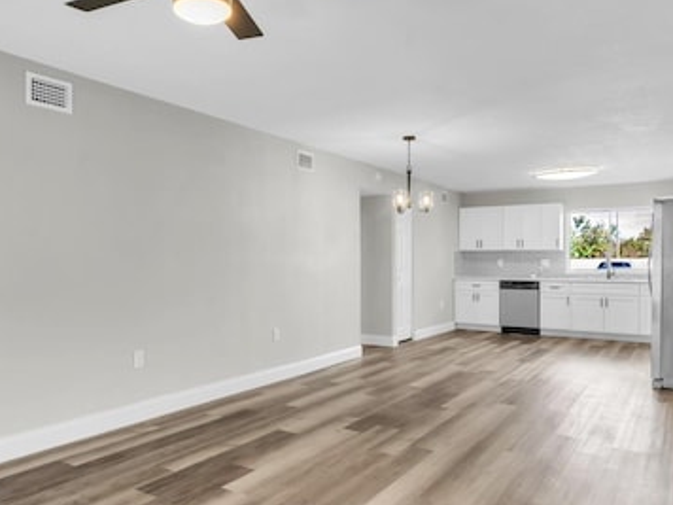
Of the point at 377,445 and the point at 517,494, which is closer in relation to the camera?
the point at 517,494

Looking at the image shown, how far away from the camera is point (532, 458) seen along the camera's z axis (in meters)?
3.31

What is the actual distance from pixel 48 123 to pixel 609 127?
4.66m

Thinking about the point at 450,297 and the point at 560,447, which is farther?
the point at 450,297

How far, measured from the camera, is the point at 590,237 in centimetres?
913

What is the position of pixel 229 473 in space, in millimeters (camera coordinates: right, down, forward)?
(-608, 1251, 3028)

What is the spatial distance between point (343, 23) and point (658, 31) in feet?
5.63

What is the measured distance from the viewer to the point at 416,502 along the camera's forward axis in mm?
2697

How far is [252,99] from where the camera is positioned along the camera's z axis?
13.8 feet

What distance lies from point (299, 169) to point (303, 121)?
884 millimetres

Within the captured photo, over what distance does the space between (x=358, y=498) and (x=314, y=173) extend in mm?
3856

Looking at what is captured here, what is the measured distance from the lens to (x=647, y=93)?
4128 millimetres

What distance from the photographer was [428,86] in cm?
390

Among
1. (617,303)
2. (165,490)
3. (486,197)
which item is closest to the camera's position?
(165,490)

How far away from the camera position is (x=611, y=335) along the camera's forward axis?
831 cm

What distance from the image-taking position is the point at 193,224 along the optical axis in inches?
176

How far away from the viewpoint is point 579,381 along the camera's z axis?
17.9 ft

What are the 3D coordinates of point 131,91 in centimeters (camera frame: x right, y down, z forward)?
(-152, -118, 397)

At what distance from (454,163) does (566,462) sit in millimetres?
4373

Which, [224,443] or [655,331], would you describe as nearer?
[224,443]

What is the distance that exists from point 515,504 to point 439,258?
6403mm

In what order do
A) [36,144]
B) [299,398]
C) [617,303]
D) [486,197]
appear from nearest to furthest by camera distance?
1. [36,144]
2. [299,398]
3. [617,303]
4. [486,197]

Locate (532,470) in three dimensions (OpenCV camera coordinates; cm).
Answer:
(111, 124, 313)
